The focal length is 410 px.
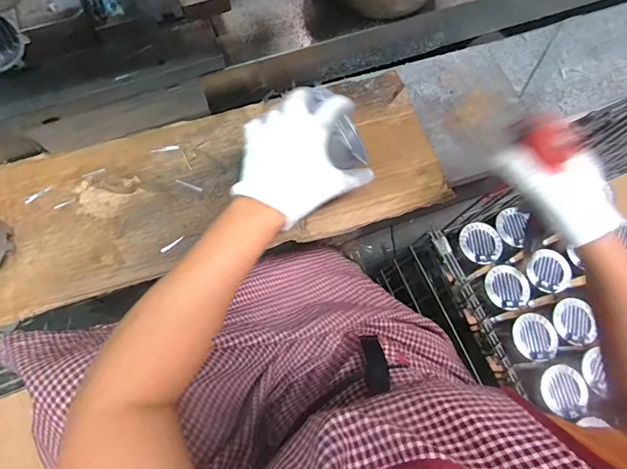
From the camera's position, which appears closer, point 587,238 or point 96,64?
point 587,238

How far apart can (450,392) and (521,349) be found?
481 mm

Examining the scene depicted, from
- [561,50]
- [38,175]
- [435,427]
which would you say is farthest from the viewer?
[561,50]

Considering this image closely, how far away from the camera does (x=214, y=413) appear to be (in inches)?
17.19

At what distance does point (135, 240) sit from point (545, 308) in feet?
2.477

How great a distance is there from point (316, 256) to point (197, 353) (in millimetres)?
394

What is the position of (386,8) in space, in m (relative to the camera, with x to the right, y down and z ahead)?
(0.093, -0.290, 0.522)

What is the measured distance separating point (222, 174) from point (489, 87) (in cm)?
40.5

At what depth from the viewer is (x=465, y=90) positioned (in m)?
0.589

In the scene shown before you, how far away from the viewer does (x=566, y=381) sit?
0.713m

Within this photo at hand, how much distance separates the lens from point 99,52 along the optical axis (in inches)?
18.61

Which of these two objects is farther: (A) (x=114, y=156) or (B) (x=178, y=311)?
(A) (x=114, y=156)

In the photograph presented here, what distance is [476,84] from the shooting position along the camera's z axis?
1.956 ft

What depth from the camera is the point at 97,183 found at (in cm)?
52.5

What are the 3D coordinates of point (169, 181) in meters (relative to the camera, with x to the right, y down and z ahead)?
(-0.186, -0.069, 0.528)

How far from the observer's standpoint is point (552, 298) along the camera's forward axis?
33.20 inches

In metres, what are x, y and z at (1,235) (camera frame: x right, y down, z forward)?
(-0.366, 0.001, 0.479)

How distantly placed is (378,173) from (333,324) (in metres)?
0.214

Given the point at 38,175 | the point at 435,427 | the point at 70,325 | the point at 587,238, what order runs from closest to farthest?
1. the point at 435,427
2. the point at 587,238
3. the point at 38,175
4. the point at 70,325

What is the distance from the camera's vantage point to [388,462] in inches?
11.11

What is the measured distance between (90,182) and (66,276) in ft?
0.405

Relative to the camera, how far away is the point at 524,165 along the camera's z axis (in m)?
0.385
